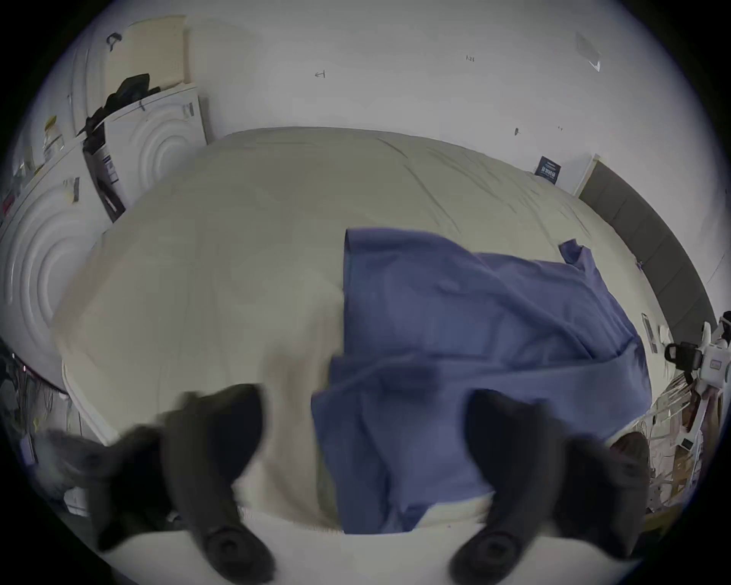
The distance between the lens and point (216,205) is 32.2 cm.
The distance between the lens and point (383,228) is 29.3 cm.
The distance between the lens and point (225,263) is 24.4 cm.
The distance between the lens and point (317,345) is 19.7 cm.
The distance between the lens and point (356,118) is 78.5 cm.
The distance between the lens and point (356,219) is 31.2 cm.
